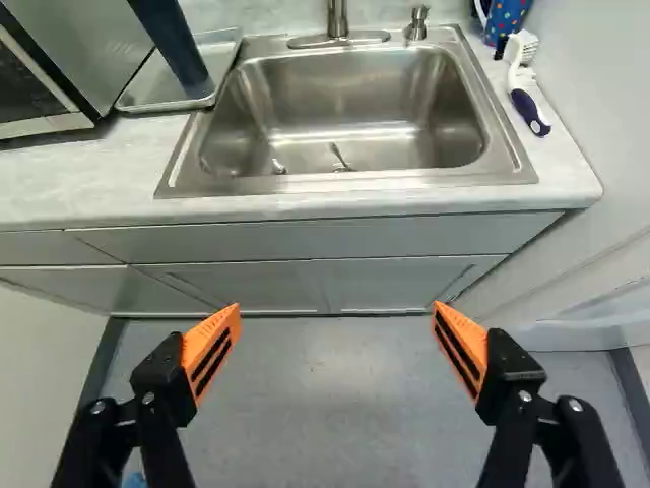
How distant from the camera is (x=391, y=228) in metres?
0.439

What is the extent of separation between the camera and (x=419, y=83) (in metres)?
0.629

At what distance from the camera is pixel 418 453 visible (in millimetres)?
908

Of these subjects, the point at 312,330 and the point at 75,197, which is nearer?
the point at 75,197

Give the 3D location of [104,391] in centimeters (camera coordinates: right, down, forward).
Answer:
(-102.0, 61.3, 105.2)

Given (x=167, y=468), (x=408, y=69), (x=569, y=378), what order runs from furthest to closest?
1. (x=569, y=378)
2. (x=408, y=69)
3. (x=167, y=468)

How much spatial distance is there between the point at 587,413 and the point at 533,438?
0.094 ft

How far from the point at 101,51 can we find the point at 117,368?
1.242 meters

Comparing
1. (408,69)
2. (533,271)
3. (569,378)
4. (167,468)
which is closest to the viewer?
(167,468)

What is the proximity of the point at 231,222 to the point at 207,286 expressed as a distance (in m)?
0.405

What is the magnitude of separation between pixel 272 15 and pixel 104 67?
42.1 cm

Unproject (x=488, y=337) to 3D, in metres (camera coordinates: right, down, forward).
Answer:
(0.083, 0.045, 0.129)

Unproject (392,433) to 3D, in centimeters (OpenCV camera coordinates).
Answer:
(23.1, 70.1, 94.0)

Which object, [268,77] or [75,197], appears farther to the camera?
[268,77]

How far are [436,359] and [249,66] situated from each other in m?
1.224

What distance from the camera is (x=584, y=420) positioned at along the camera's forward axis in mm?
91

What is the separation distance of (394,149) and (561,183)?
0.435m

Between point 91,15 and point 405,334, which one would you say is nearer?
point 91,15

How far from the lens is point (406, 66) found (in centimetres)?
60.9

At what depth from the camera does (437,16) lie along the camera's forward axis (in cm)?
61.4

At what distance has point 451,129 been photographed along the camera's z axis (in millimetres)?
549

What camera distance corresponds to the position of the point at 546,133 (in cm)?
40.2

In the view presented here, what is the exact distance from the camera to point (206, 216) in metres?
0.404
